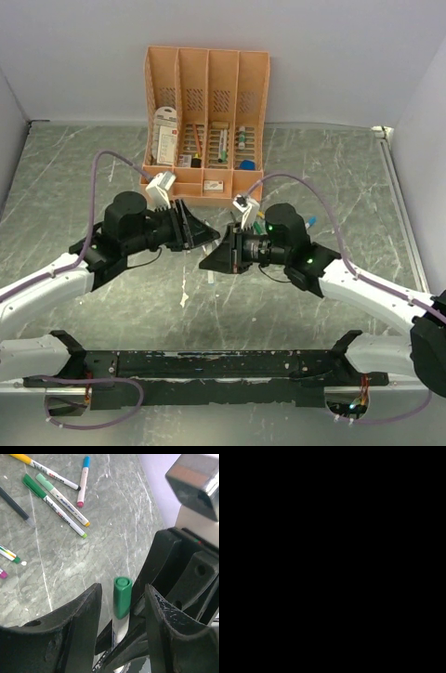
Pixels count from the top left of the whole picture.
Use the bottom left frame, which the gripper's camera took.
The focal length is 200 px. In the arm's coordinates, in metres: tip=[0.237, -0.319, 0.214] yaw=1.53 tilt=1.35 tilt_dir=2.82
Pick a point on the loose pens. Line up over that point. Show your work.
Loose pens: at (57, 497)
Where the gripper would land: (12, 606)
Error right in the picture ≈ 0.031 m
Error up in the picture ≈ 0.194 m
Picture right, in the arm's axes = (cos(yaw), sin(yaw)) = (cos(1.53), sin(1.53)) = (0.041, 0.999)
Picture up, in the arm's axes = (-sin(yaw), cos(yaw)) = (-0.999, 0.041)
Move = error right × picture right + error up × picture up = 0.031 × (0.041, 0.999) + 0.194 × (-0.999, 0.041) = (-0.193, 0.039) m
New position = tip + move = (0.237, -0.319) + (-0.193, 0.039) = (0.044, -0.280) m
Length of the move = √((-0.193)² + 0.039²) = 0.197 m
Already lined up (within 0.02 m)? 0.197 ≥ 0.02, so no
